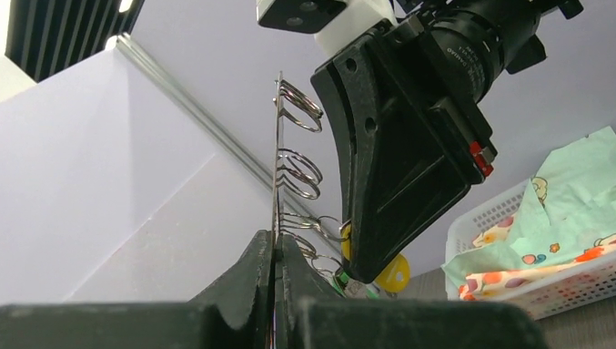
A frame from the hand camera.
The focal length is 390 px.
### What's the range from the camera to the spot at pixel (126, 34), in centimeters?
95.6 cm.

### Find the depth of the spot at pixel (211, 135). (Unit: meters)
0.998 m.

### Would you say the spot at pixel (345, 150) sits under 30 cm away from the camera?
Yes.

